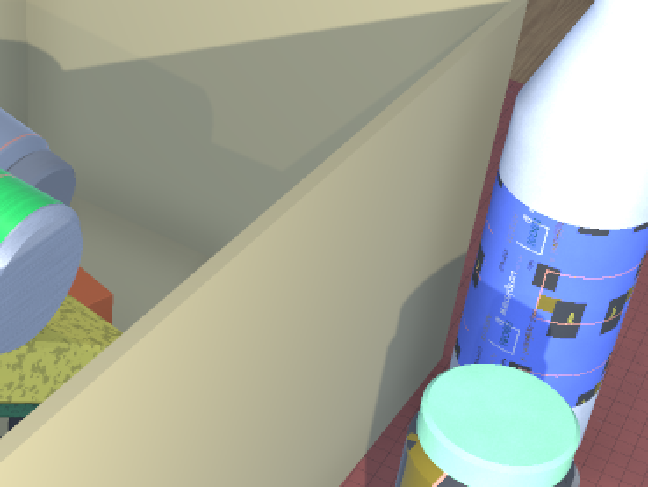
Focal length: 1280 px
A straight line from the spot at (169, 185) to the bottle at (589, 159) would be eleven inches long.
Looking at the spot at (169, 185) and the spot at (541, 178), the one further back is the spot at (169, 185).
From the lens, the bottle at (589, 159) is about twenty-two inches away.
In camera coordinates, the spot at (643, 58) has a depth of twenty-two inches.
The camera's distance to the spot at (44, 457) comes out to fourteen inches.
By my estimate, the spot at (561, 306) is twenty-four inches from the camera.
By my estimate, the spot at (367, 457) is twenty-six inches from the camera.
